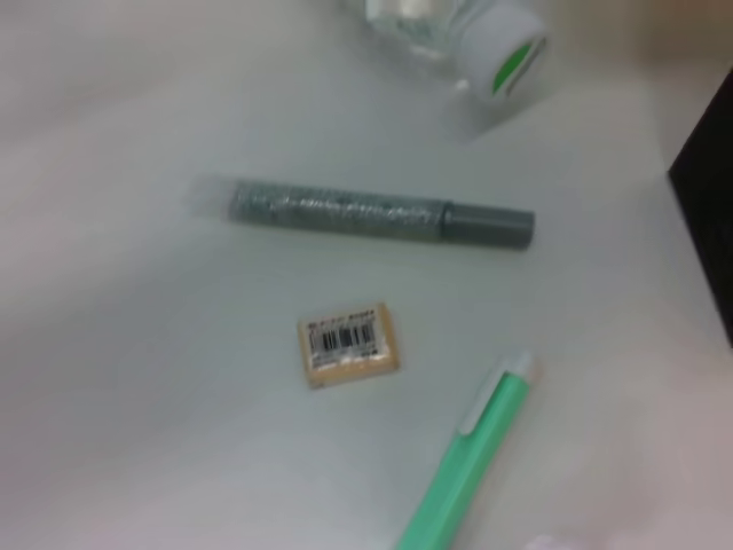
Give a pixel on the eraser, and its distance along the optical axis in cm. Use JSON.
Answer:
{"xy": [349, 345], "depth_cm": 23.3}

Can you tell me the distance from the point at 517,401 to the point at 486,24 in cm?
12.9

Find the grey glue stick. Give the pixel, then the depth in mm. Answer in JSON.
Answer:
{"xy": [378, 213], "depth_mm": 251}

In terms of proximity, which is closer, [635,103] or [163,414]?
[163,414]

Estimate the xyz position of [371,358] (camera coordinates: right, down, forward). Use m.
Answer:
(-0.001, 0.027, 0.232)

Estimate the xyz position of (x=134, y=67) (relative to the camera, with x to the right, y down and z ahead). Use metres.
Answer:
(-0.101, -0.089, 0.295)

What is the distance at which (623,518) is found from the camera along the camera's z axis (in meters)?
0.219

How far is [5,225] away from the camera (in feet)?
0.895

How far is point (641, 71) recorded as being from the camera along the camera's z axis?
0.276 meters

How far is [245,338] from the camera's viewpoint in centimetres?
24.9

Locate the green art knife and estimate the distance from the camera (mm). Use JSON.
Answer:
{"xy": [470, 470], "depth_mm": 216}

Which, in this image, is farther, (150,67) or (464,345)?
(150,67)

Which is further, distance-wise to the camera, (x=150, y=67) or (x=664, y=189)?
(x=150, y=67)

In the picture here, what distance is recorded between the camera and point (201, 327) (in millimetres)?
252

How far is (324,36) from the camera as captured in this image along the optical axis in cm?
29.4

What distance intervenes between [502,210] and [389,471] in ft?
0.324

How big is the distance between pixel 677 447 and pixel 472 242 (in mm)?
95

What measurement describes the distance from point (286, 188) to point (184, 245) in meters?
0.045

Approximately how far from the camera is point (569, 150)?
0.267 m

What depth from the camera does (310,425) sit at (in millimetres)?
236
